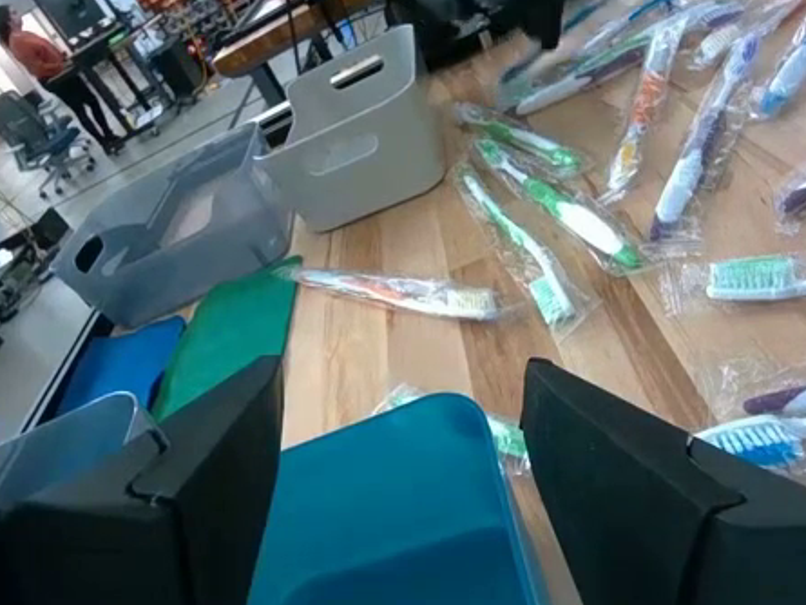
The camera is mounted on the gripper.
(1) Determine the left-right offset of the green toothbrush at (576, 216) from the fingertips. Give it in millimeters. Number only. Use signs: + is right.
Solution: 117
(2) If we only count the gripper's forward direction, how far is the green toothbrush at (576, 216) from the fingertips in millimeters? Number only.
Solution: 241
(3) The teal bin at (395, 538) closer than 330mm to the fingertips? Yes or no?
Solution: Yes
